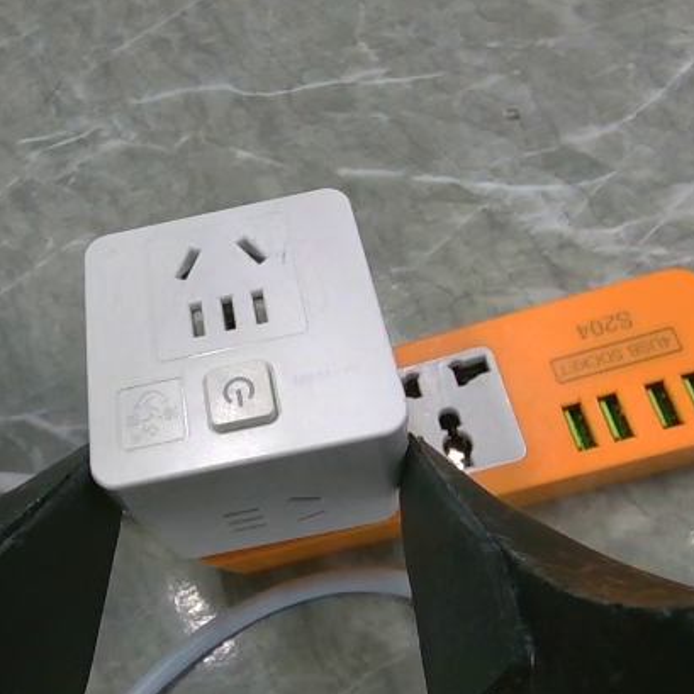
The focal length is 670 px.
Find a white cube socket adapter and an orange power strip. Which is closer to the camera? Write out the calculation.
White cube socket adapter: at (248, 401), depth ≈ 12.1 cm
Orange power strip: at (630, 379), depth ≈ 17.6 cm
Compare the depths: 12.1 < 17.6
Closer: white cube socket adapter
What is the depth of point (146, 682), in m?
0.204
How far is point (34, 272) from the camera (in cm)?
27.3
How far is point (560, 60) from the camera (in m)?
0.250
